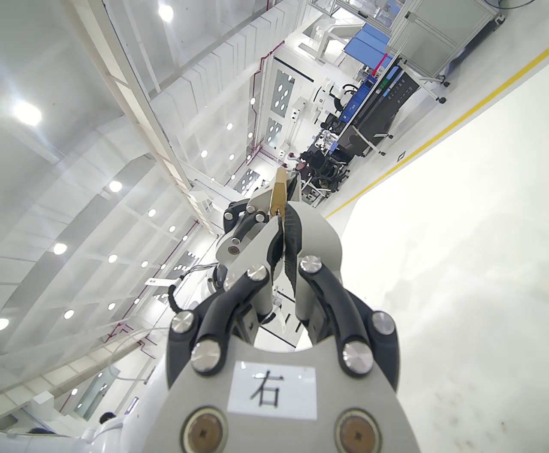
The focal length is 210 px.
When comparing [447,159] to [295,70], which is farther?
[295,70]

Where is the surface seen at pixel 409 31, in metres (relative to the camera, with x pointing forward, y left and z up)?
(2.198, -1.528, 2.128)

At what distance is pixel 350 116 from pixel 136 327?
744.7 centimetres

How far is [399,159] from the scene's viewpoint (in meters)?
2.477

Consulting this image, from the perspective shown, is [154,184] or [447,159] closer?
[447,159]

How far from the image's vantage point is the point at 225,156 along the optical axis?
674.0 cm

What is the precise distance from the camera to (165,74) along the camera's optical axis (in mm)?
3599

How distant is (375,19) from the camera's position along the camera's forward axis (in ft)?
7.816

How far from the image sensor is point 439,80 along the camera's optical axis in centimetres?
225.0

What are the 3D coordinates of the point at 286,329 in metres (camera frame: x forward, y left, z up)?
(2.118, -0.096, -1.207)

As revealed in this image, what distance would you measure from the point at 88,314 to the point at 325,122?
277.53 inches

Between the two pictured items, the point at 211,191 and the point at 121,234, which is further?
the point at 211,191

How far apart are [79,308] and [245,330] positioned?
6.175 m

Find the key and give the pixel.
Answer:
(279, 212)

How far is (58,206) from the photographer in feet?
9.291

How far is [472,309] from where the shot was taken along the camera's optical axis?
0.629ft

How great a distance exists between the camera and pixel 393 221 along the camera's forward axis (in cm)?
42.6

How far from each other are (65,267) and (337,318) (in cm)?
518.7
